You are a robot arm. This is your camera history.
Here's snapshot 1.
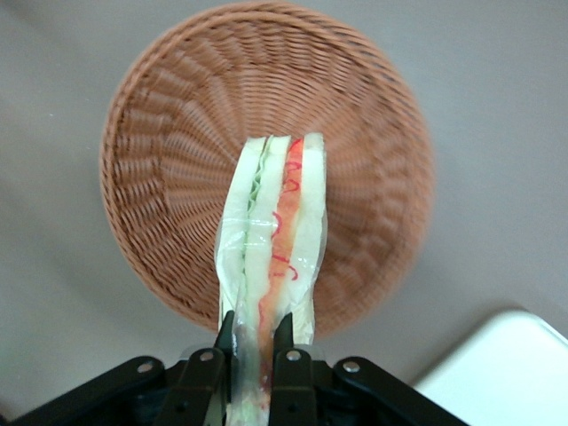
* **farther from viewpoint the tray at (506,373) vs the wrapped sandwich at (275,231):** tray
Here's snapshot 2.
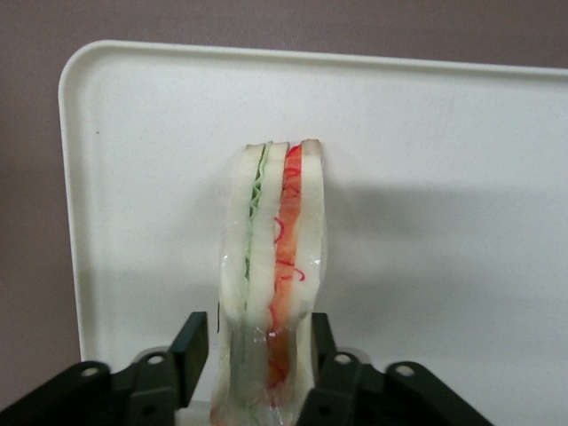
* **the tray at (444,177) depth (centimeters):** 21.1
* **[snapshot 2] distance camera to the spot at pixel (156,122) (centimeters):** 21.4
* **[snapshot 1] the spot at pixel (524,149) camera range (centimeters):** 30.3
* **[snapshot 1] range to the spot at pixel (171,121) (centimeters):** 33.5
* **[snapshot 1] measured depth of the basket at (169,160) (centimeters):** 34.8
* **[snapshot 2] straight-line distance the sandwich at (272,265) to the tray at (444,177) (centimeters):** 12.6
